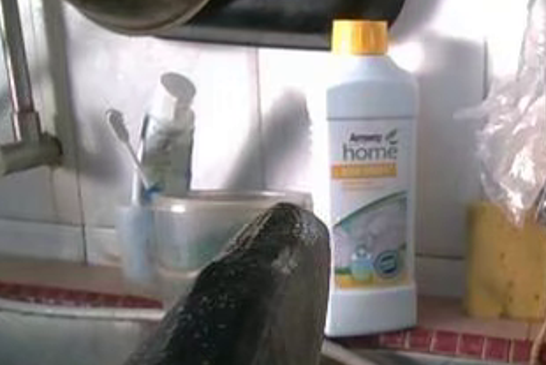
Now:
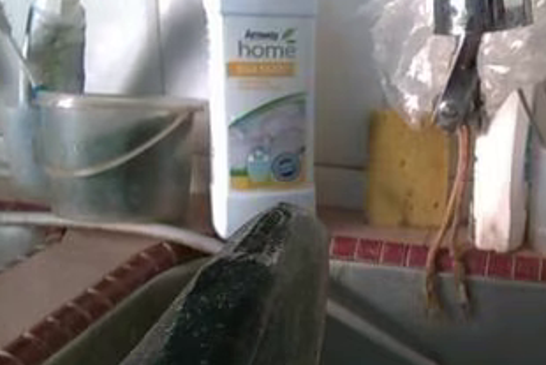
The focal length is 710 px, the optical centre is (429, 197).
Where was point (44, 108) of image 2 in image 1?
[158, 212]
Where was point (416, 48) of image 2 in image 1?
[518, 146]
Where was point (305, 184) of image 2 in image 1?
[406, 280]
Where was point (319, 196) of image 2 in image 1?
[418, 289]
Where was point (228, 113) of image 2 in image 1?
[332, 214]
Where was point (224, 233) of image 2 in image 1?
[328, 331]
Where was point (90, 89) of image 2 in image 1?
[196, 186]
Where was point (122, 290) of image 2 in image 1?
out of view
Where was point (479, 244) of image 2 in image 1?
out of view
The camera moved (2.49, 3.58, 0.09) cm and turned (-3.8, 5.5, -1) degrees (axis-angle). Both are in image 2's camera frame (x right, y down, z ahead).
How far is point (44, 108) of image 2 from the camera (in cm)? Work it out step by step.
In image 1: (158, 212)
Lens distortion: small
Without the rotation = (158, 212) rotated by (3.8, -5.5, 1) degrees = (77, 159)
Disparity in y = 159 - 108 = 51 px
Pixels from centre = 159 - 197 = -38 px
Depth = (focal length * move down - pixels from centre * move ahead) / disparity = (710 * 3.58 - (-38) * 0.09) / 51 = (2541.8 - (-3.42)) / 51 = 2545.22 / 51 = 49.9 cm
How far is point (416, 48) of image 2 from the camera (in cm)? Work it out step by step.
In image 1: (518, 146)
Lens distortion: small
Without the rotation = (518, 146) rotated by (3.8, -5.5, 1) degrees = (451, 100)
Disparity in y = 100 - 48 = 52 px
Pixels from centre = 100 - 197 = -97 px
Depth = (focal length * move down - pixels from centre * move ahead) / disparity = (710 * 3.58 - (-97) * 0.09) / 52 = (2541.8 - (-8.73)) / 52 = 2550.53 / 52 = 49.0 cm
